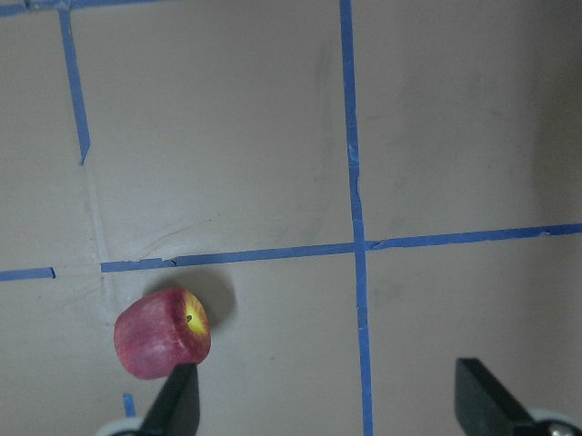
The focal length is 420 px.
| camera-to-point at (189, 135) distance (mm) | 383 |
| Euclidean the point at (453, 38)–the point at (46, 179) (mm) | 387 |
| range to the point at (1, 85) (mm) | 373 |
| the point at (46, 179) camera range (mm) | 390 |
| the point at (317, 297) distance from viewpoint (mm) | 414 |
| the point at (506, 74) camera distance (mm) | 374 |
